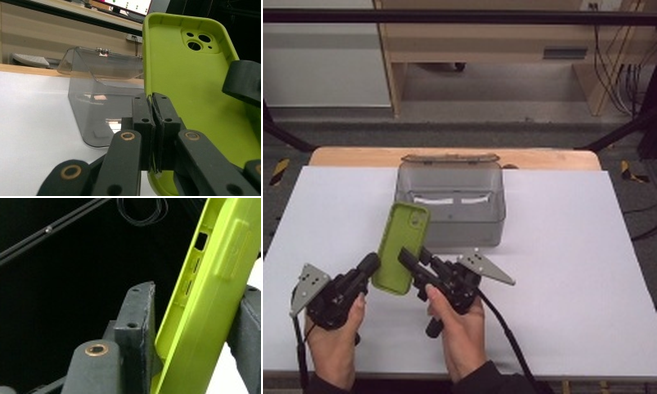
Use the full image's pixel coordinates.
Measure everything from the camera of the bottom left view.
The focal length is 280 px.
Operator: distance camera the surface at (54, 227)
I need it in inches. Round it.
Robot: 48 inches
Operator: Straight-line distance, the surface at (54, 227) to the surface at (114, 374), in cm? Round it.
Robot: 125 centimetres
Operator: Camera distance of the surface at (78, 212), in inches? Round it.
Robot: 50 inches
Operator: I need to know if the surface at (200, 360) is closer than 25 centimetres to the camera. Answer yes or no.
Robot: yes
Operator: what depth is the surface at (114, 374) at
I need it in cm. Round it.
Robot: 7 centimetres
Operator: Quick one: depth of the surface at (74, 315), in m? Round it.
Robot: 1.28 metres
